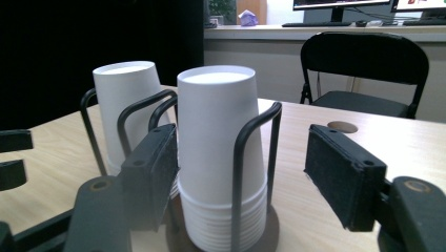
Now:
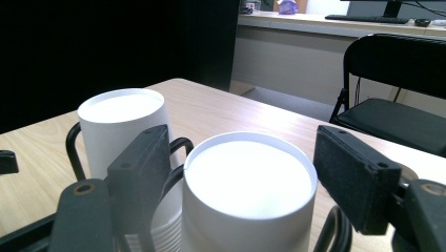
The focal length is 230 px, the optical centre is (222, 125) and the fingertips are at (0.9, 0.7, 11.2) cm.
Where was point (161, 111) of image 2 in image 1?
[153, 69]
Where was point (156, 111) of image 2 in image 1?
[149, 68]
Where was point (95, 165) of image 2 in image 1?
[107, 118]
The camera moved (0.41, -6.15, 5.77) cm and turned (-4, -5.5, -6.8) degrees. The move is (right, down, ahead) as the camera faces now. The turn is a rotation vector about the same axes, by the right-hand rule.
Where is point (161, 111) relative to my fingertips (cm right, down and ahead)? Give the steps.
Same point in image 1: (153, 69)
Lens distortion: small
With the camera's turn undone = (153, 69) rotated by (4, 5.5, 6.8) degrees = (183, 47)
Parallax in y = 47 − 111 = -64 px
Pixels from centre = 47 − 125 = -78 px
Depth = (focal length × move down − pixels from centre × move ahead) ÷ parallax = (230 × (-6.15) − (-78) × 5.77) ÷ (-64) = (-1414.5 − (-450.06)) ÷ (-64) = -964.44 ÷ (-64) = 15.1 cm
Right of the camera = (x − centre x) × depth ÷ focal length = (161 − 222) × 15.1 ÷ 230 = -4.0 cm
Down from the camera = (y − centre y) × depth ÷ focal length = (111 − 125) × 15.1 ÷ 230 = -0.9 cm
Offset = (right, down, depth) − fingertips = (-4.0, -0.9, 15.1) − (0.9, 0.7, 11.2) = (-4.9, -1.6, 3.9) cm
Between the fingers? no
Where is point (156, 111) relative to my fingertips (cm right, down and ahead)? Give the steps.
Same point in image 1: (149, 68)
Lens distortion: small
With the camera's turn undone = (149, 68) rotated by (4, 5.5, 6.8) degrees = (179, 45)
Parallax in y = 45 − 111 = -66 px
Pixels from centre = 45 − 125 = -80 px
Depth = (focal length × move down − pixels from centre × move ahead) ÷ parallax = (230 × (-6.15) − (-80) × 5.77) ÷ (-66) = (-1414.5 − (-461.6)) ÷ (-66) = -952.9 ÷ (-66) = 14.4 cm
Right of the camera = (x − centre x) × depth ÷ focal length = (156 − 222) × 14.4 ÷ 230 = -4.1 cm
Down from the camera = (y − centre y) × depth ÷ focal length = (111 − 125) × 14.4 ÷ 230 = -0.9 cm
Offset = (right, down, depth) − fingertips = (-4.1, -0.9, 14.4) − (0.9, 0.7, 11.2) = (-5.0, -1.6, 3.2) cm
Between the fingers? no
